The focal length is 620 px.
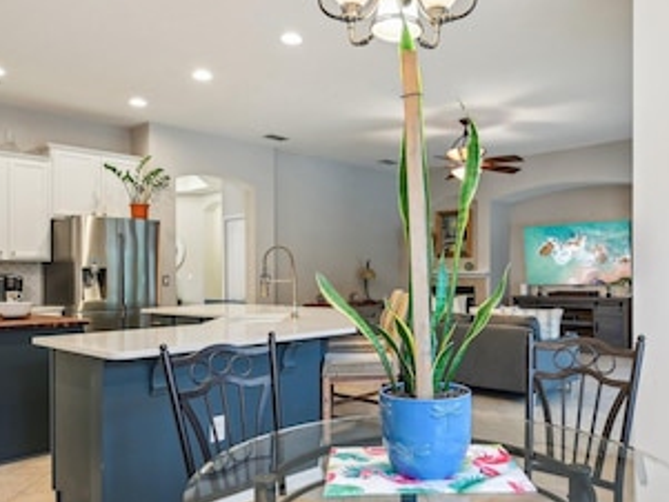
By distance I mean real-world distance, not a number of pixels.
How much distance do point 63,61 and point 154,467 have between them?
11.4 ft

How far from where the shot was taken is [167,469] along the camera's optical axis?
109 inches

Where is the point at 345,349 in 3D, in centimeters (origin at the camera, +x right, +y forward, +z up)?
(8, 354, -57)

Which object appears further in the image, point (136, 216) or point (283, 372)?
point (136, 216)

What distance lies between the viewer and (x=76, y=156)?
6.22 meters

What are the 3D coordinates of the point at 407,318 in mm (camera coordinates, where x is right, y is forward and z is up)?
(175, 1421, -159)

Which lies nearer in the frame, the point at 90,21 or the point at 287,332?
the point at 287,332

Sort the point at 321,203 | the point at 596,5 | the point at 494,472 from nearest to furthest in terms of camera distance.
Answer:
the point at 494,472 < the point at 596,5 < the point at 321,203

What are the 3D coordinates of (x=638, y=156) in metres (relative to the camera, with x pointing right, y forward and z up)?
(1.30, 2.57, 0.40)

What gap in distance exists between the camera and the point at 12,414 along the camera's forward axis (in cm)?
378

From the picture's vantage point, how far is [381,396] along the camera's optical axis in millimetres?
1373

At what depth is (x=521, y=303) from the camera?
9.07 metres

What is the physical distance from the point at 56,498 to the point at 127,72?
341 centimetres

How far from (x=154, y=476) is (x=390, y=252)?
24.2ft

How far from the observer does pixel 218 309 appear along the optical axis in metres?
4.95

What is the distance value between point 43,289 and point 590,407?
5.14 m

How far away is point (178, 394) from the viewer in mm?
1871

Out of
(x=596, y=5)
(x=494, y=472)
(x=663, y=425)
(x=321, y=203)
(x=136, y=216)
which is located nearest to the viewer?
(x=494, y=472)

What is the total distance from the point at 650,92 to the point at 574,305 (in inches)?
264

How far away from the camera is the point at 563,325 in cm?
875

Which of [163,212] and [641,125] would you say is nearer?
[641,125]

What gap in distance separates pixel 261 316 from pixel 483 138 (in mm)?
4262

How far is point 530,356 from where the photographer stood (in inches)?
83.8
